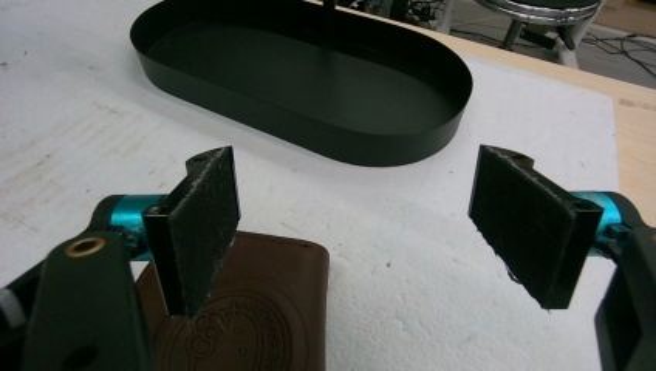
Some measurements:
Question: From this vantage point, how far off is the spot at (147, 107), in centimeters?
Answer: Around 26.5 centimeters

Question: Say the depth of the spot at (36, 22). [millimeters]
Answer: Around 351 millimeters

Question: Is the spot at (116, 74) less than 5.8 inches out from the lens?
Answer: No

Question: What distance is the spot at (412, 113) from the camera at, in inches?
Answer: Around 10.7 inches

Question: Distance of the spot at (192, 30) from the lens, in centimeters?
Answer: Around 34.9 centimeters

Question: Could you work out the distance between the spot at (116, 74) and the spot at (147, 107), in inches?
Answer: Around 2.4 inches

